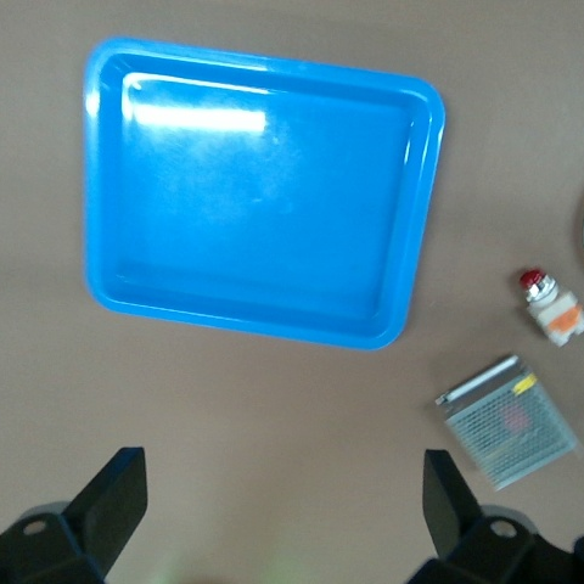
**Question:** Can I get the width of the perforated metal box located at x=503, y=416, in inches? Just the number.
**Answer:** 4.1

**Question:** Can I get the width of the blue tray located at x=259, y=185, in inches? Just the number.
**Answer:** 13.1

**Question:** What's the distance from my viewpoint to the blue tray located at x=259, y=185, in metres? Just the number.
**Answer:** 0.480

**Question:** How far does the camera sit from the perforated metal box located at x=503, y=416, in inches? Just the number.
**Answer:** 19.7

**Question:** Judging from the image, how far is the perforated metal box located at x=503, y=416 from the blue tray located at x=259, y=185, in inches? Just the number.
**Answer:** 13.9

